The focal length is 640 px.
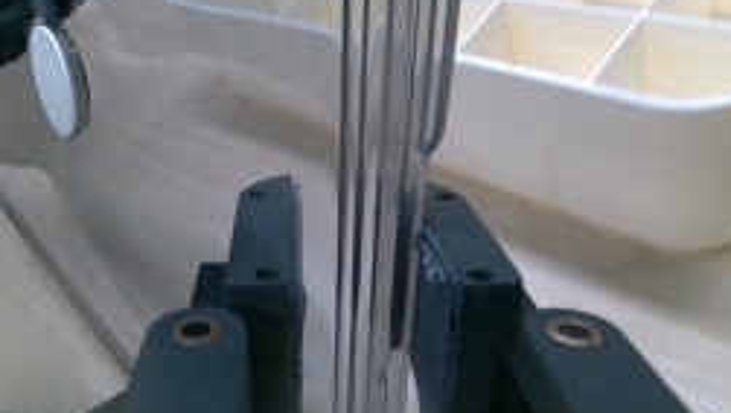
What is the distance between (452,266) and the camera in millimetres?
80

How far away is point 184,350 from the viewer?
0.065 meters

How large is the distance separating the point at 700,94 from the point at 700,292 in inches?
2.94

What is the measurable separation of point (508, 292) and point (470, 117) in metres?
0.161

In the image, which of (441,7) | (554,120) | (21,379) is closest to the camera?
(441,7)

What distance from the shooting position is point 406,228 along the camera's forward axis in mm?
84

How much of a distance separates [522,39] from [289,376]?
0.229 metres

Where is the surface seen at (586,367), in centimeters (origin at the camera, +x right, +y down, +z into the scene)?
(2.2, 1.7, 6.8)

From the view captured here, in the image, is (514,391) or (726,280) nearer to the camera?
(514,391)

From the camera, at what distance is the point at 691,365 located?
0.204 metres

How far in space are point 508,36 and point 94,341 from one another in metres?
0.234

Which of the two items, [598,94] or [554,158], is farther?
[554,158]

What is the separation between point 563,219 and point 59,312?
0.245m

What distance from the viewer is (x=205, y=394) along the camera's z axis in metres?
0.060

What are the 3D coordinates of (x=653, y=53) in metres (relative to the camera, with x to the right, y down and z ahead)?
(0.104, -0.056, 0.242)

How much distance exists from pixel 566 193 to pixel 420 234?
0.524ft

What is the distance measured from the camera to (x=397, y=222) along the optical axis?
0.083m

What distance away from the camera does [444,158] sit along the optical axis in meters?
0.272

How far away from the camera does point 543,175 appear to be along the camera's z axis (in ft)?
0.768

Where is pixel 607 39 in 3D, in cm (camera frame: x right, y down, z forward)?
(9.1, -6.4, 25.1)

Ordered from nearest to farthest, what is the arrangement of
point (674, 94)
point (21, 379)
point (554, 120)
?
point (554, 120) < point (674, 94) < point (21, 379)

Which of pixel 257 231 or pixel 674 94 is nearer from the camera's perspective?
pixel 257 231

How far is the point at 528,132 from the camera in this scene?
0.218 metres
